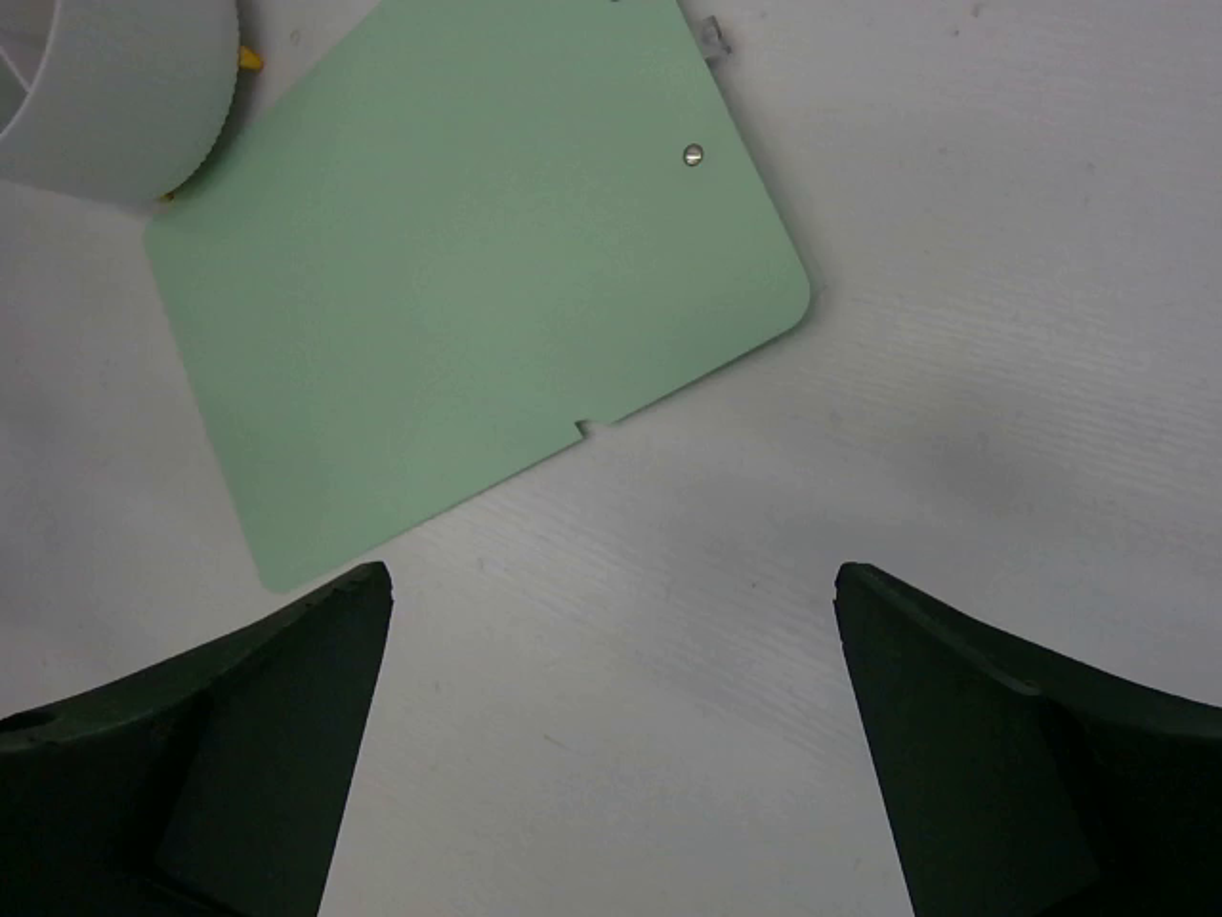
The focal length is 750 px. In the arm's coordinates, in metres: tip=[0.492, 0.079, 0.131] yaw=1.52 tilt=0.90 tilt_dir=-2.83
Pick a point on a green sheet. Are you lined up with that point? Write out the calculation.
Green sheet: pixel (464, 253)
Where the gripper would land if lowered vertically: (767, 518)
Error right in the picture ≈ -0.130 m
Error up in the picture ≈ 0.112 m
Picture right, in the arm's axes = (cos(yaw), sin(yaw)) = (cos(1.52), sin(1.52)) = (0.051, 0.999)
Picture up, in the arm's axes = (-sin(yaw), cos(yaw)) = (-0.999, 0.051)
Move = error right × picture right + error up × picture up = -0.130 × (0.051, 0.999) + 0.112 × (-0.999, 0.051) = (-0.119, -0.124) m
Goal = tip + move = (0.492, 0.079) + (-0.119, -0.124) = (0.373, -0.045) m
Length of the move = √((-0.119)² + (-0.124)²) = 0.172 m
Lined up (within 0.02 m)? 0.172 ≥ 0.02, so no
